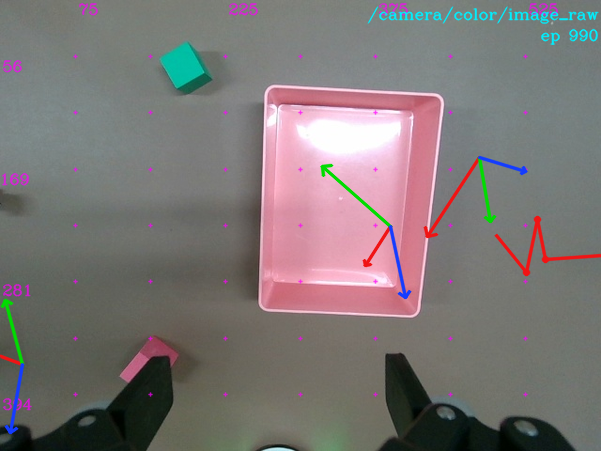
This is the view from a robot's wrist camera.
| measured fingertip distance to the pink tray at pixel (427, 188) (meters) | 0.420 |
